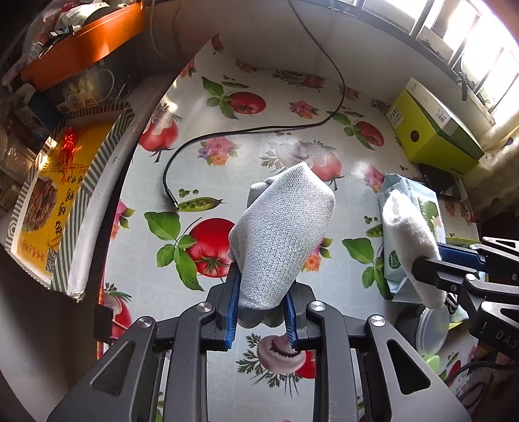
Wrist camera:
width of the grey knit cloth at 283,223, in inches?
1.5 inches
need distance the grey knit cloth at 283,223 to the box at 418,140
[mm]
399 millimeters
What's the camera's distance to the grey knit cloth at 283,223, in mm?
85 millimeters
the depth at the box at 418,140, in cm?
28.0 centimeters
